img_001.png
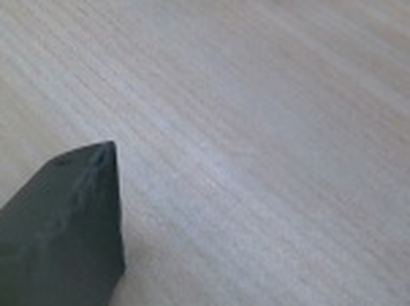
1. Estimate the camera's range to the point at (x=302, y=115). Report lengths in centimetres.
about 12.1 cm
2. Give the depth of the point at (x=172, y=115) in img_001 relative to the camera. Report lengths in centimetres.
about 12.3 cm
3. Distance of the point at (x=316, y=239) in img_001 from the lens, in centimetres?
about 10.7 cm
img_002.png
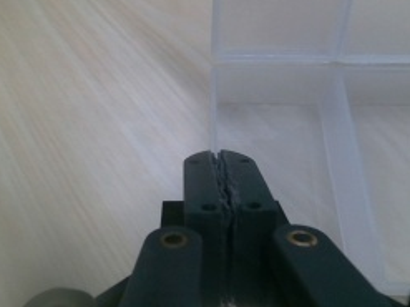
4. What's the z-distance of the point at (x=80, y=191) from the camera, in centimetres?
about 12.2 cm
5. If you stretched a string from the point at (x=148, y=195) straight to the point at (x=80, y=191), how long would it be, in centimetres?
about 2.4 cm
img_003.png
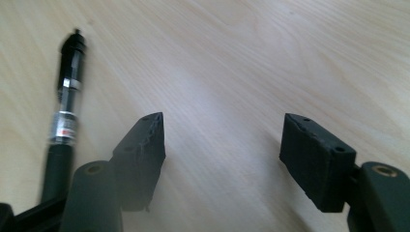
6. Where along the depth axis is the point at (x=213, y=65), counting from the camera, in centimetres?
about 14.2 cm
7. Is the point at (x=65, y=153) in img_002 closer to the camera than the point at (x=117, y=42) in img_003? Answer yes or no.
yes
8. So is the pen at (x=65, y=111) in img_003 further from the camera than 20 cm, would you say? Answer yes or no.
no
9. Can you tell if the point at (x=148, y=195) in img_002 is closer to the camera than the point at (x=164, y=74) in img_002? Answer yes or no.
yes
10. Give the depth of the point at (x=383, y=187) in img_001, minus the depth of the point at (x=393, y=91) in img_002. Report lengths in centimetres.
-2.0 cm
